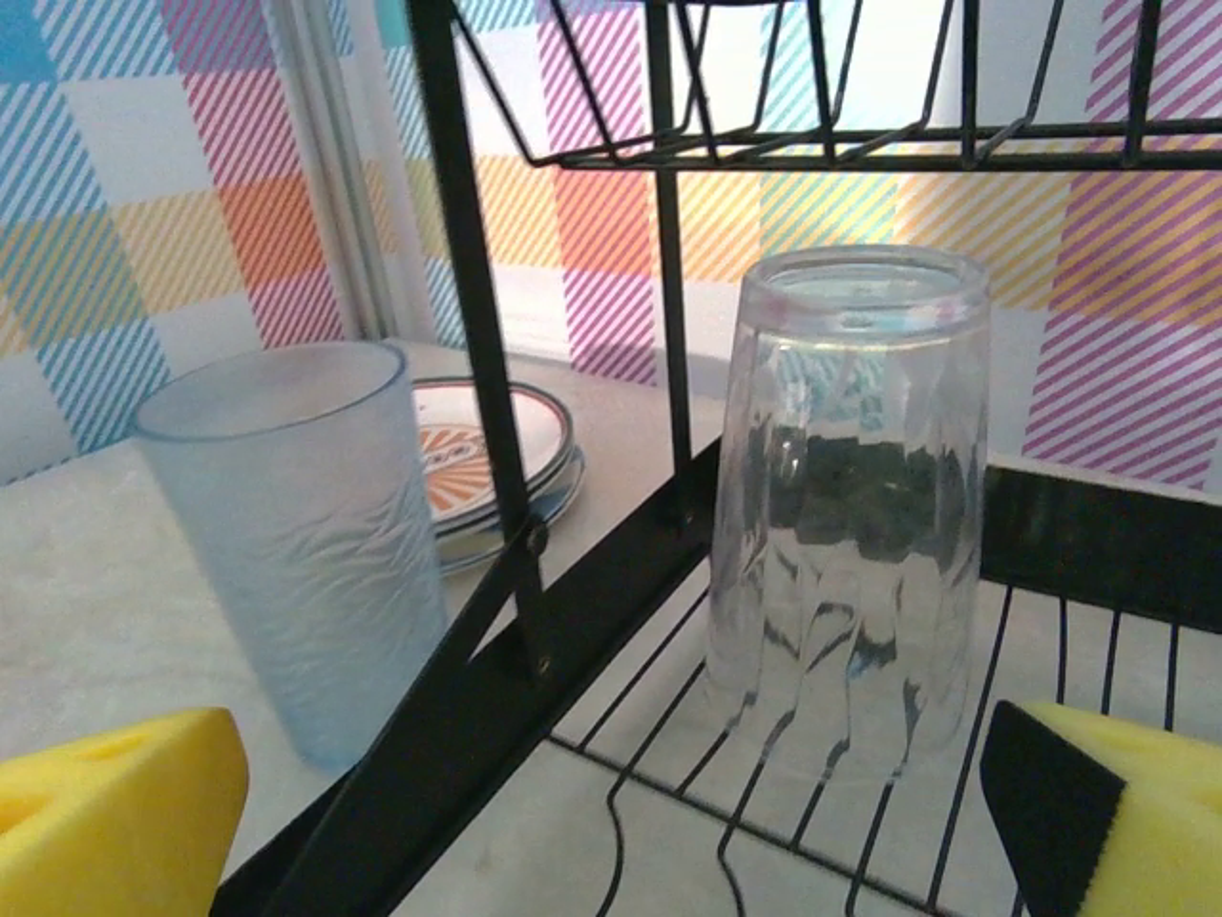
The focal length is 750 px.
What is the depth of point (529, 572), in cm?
21.2
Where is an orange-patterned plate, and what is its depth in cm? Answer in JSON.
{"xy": [447, 411], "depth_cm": 49.0}
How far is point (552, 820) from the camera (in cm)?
24.5
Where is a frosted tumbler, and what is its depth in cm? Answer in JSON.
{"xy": [281, 453], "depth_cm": 20.3}
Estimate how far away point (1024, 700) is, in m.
0.261
